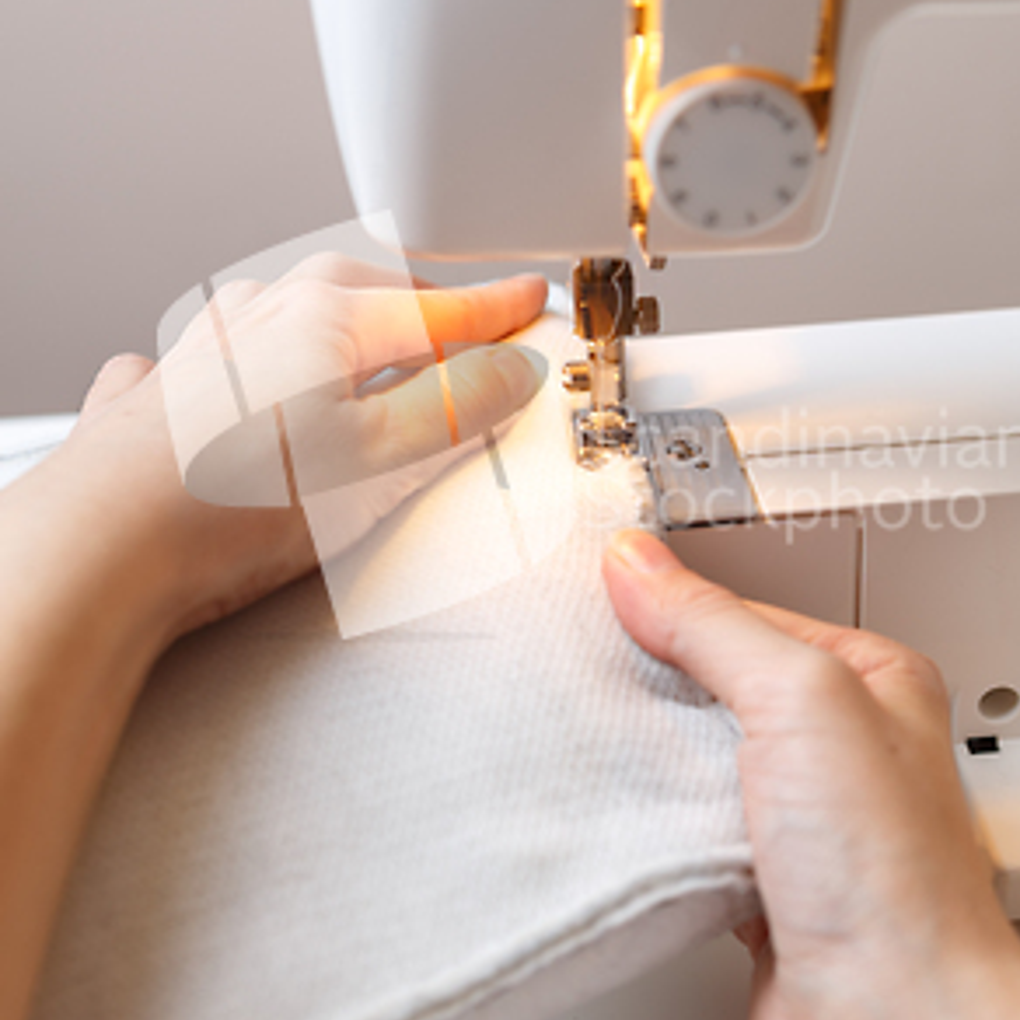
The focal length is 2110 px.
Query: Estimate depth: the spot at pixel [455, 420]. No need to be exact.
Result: 21 in
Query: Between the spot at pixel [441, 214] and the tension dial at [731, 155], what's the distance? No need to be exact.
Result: 3 in
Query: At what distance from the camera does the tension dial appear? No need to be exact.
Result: 18 in
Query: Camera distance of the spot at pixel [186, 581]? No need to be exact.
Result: 19 in
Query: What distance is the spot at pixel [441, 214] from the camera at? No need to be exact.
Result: 19 in
